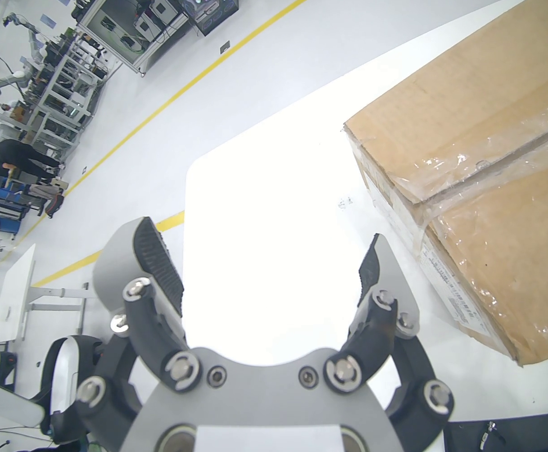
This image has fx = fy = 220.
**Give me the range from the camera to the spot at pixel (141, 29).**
That's 2.20 m.

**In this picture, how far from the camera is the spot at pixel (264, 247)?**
About 0.43 m from the camera.

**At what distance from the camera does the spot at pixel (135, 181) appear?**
Around 1.94 m.

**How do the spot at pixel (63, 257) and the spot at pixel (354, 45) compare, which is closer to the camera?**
The spot at pixel (354, 45), it seems.

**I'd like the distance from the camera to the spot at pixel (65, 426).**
1.07 m.

